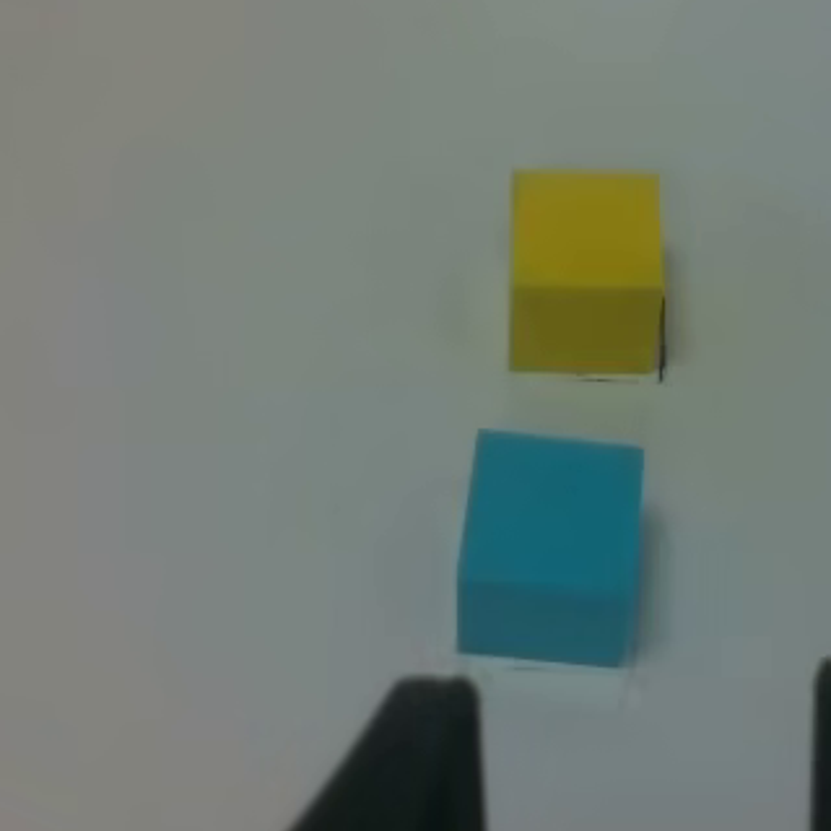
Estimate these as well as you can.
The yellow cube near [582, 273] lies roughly 30cm from the fingertips.
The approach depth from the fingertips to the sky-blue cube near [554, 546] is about 22cm.
